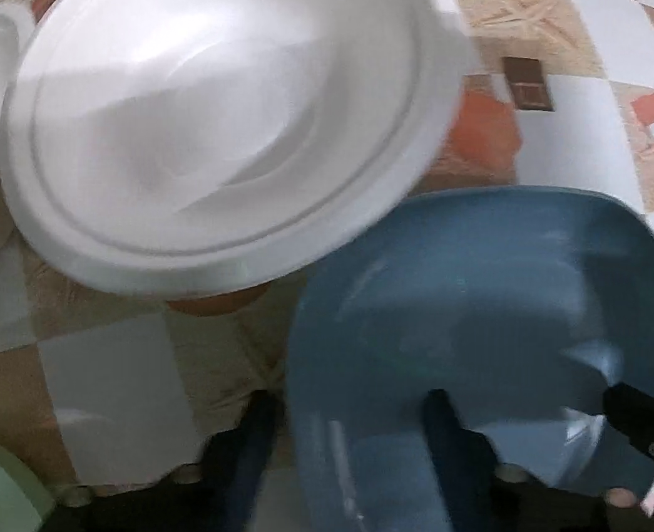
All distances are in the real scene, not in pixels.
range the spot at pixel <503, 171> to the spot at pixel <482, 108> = 2.3 centimetres
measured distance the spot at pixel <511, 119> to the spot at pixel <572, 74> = 4.0 centimetres
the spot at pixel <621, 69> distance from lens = 11.3 centimetres
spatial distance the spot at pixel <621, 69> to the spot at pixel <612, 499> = 16.0 centimetres
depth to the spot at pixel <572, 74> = 11.4 centimetres
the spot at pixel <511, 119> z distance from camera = 11.5 centimetres
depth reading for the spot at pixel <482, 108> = 11.5 centimetres
